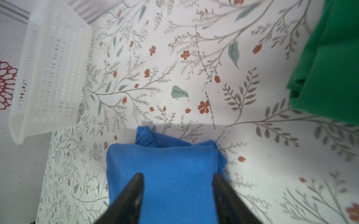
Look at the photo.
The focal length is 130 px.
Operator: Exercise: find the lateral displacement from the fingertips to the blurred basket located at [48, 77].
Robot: Left 29 centimeters
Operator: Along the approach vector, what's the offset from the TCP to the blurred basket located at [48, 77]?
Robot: Approximately 23 centimeters
